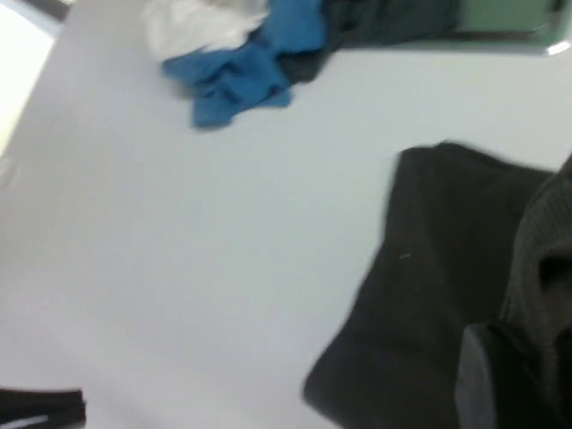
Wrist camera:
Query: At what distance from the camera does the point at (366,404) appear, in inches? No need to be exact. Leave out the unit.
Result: 15
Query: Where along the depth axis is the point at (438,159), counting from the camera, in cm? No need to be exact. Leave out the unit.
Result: 41
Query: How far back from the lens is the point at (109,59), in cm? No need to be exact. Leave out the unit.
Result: 75
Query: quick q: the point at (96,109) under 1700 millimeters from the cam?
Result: yes
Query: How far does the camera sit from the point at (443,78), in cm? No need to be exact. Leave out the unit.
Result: 44
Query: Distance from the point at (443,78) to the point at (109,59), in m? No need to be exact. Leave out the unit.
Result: 0.49
